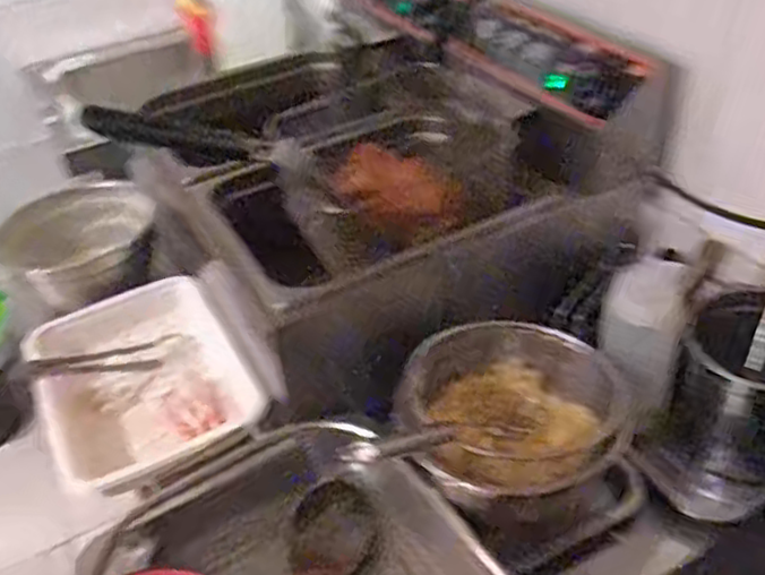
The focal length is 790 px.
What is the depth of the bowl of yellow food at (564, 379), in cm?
70.0
